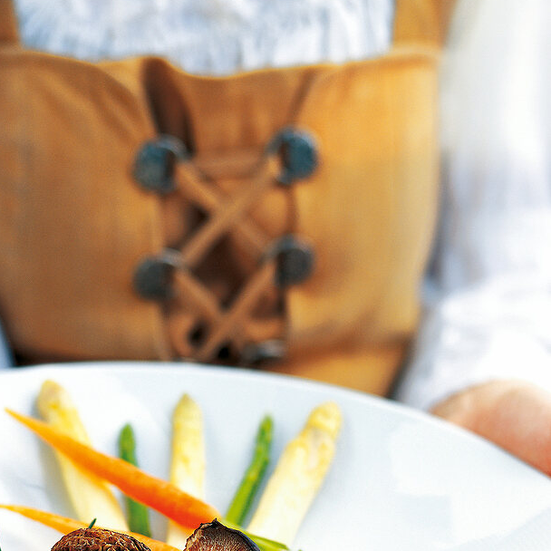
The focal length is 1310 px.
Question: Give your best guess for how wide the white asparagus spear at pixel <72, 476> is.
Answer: 1.6 cm

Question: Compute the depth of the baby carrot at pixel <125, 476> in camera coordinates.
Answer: 49.3 cm

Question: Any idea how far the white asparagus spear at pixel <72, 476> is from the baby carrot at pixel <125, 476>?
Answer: 2.3 cm

